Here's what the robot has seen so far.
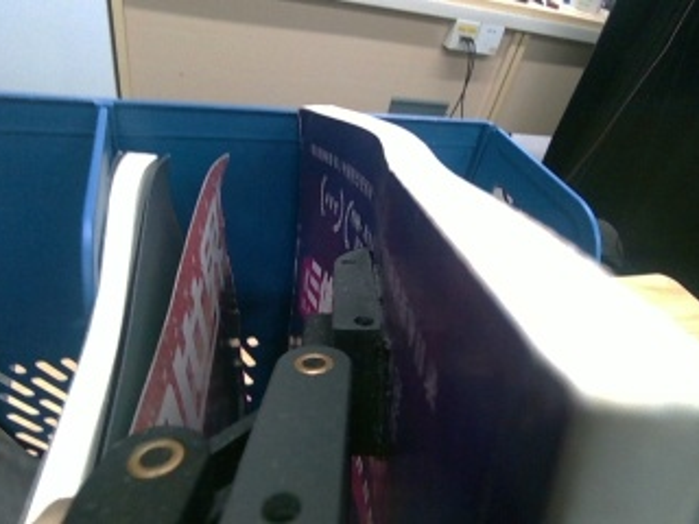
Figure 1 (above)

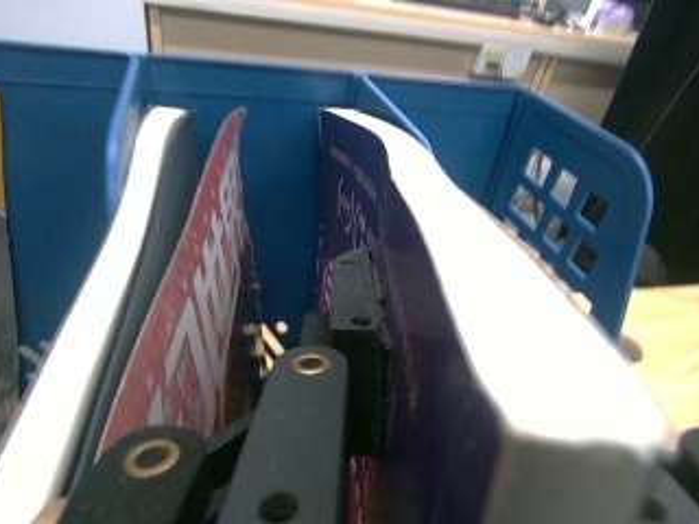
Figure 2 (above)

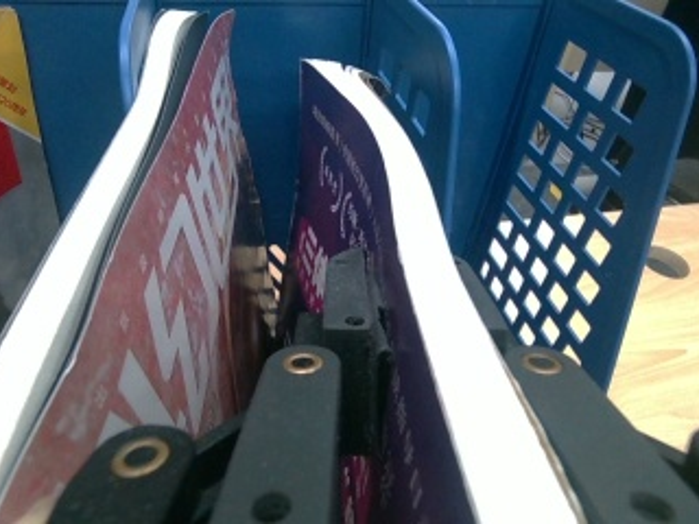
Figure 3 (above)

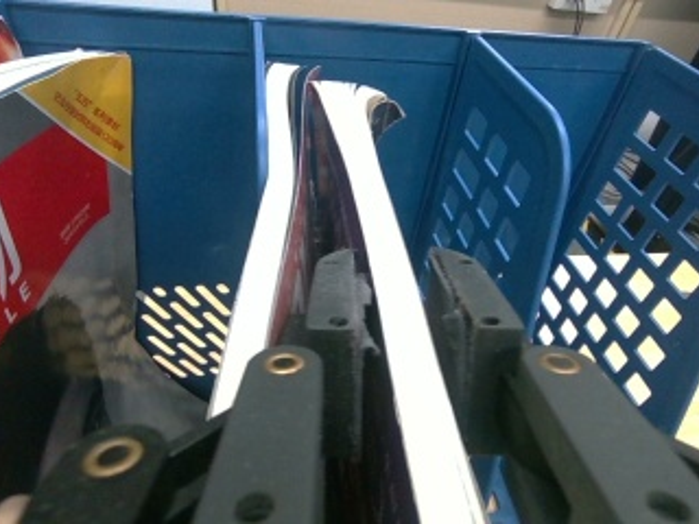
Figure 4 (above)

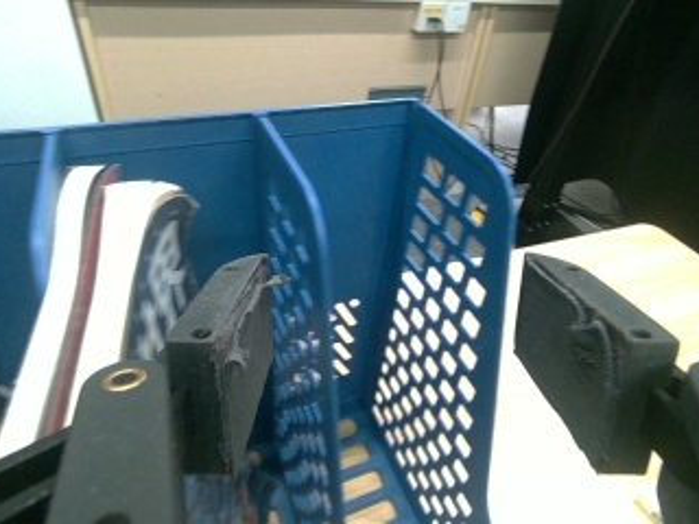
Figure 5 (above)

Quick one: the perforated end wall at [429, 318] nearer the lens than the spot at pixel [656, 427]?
no
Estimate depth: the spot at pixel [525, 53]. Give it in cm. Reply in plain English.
168.4 centimetres or so.
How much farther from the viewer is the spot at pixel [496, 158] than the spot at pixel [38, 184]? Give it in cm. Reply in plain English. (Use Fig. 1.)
It's 4.9 centimetres deeper.
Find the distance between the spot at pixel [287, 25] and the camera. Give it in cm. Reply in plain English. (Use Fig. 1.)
It's roughly 131.0 centimetres from the lens.
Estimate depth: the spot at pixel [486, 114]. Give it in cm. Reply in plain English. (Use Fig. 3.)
Depth: 23.6 centimetres.
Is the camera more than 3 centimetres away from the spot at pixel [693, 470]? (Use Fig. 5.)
yes
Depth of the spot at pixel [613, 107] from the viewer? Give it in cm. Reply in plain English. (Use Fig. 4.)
Around 21.8 centimetres.
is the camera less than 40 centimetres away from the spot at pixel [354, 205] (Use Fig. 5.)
yes
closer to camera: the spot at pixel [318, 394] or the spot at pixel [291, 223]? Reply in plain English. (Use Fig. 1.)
The spot at pixel [318, 394] is in front.
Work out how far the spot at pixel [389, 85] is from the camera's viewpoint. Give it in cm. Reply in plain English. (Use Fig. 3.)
Estimated at 17.8 centimetres.
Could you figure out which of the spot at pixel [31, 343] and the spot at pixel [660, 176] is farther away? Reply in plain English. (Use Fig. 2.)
Farther: the spot at pixel [660, 176]
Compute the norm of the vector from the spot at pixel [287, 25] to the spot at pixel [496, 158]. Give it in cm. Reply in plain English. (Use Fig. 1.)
About 127.2 centimetres.
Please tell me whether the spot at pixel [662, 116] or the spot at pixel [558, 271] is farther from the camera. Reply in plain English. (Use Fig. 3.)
The spot at pixel [558, 271] is further.
